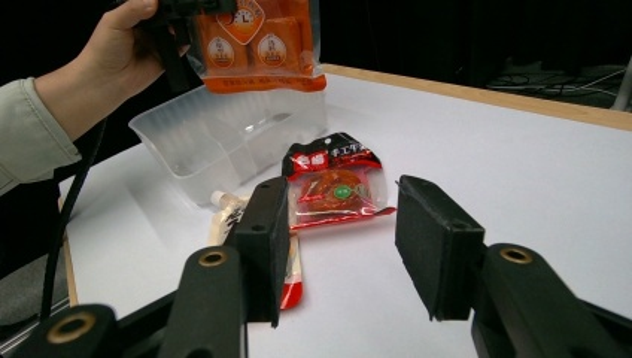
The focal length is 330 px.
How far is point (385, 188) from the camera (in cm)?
34.1
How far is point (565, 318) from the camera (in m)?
0.051
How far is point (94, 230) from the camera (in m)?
0.402
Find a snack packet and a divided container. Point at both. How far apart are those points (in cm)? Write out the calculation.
Snack packet: pixel (255, 48), depth ≈ 38.8 cm
Divided container: pixel (228, 139), depth ≈ 40.7 cm
Difference in the image plane ≈ 11.3 cm
Depth difference = 40.7 - 38.8 = 1.9 cm
Straight-line distance = √(difference in the image plane² + depth difference²) = √(11.3² + 1.9²) = 11.5 cm
